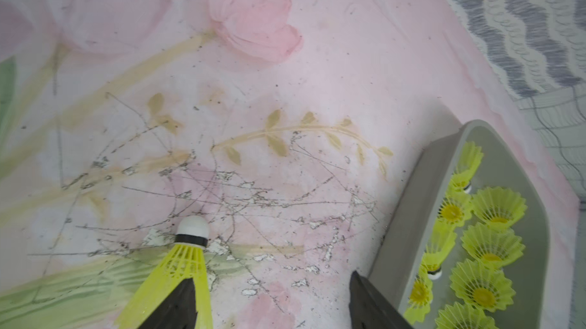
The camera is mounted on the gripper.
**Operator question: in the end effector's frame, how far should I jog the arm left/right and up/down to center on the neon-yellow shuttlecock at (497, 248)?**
Right by 33.6 centimeters, then down by 15.7 centimeters.

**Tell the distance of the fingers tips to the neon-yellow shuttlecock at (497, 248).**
41.0 centimeters.

